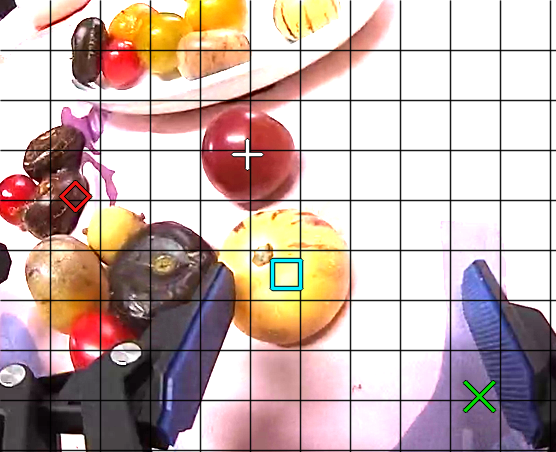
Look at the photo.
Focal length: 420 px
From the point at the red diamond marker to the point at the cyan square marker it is 13.1 cm.
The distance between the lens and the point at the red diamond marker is 19.8 cm.
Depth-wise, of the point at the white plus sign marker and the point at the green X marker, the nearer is the point at the green X marker.
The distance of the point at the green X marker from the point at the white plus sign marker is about 12.2 cm.
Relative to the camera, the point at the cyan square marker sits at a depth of 12.6 cm.
